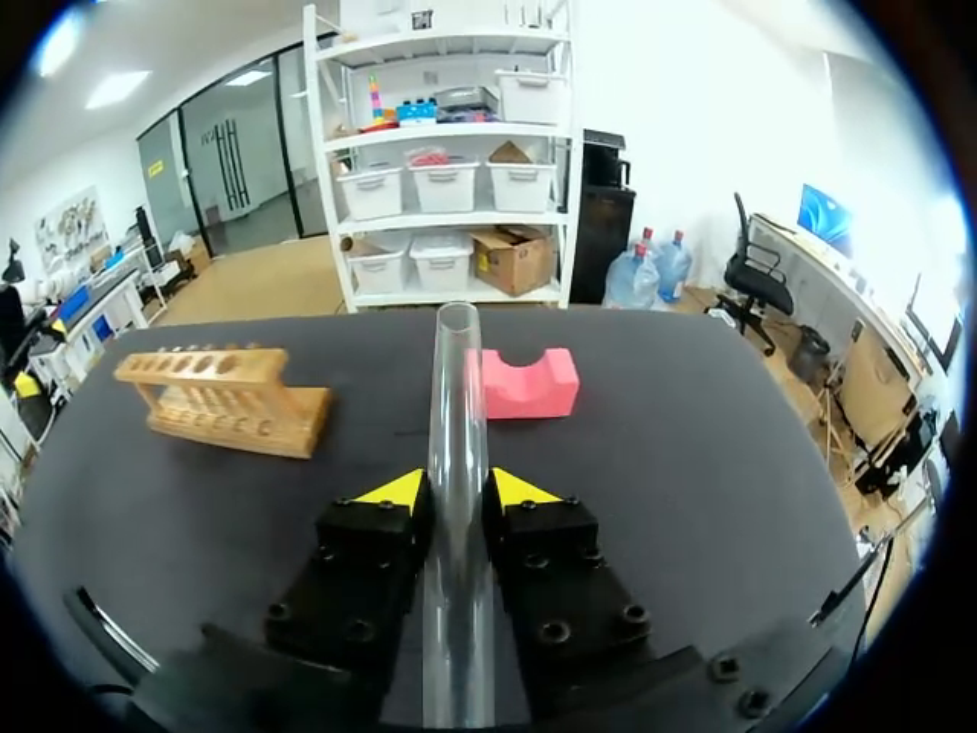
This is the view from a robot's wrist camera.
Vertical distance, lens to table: 8 inches.
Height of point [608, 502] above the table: 0 inches.
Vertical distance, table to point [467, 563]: 4 inches.
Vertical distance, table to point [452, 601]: 4 inches.
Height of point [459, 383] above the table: 4 inches.
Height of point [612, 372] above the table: 0 inches.
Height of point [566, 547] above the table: 5 inches.
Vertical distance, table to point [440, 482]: 4 inches.
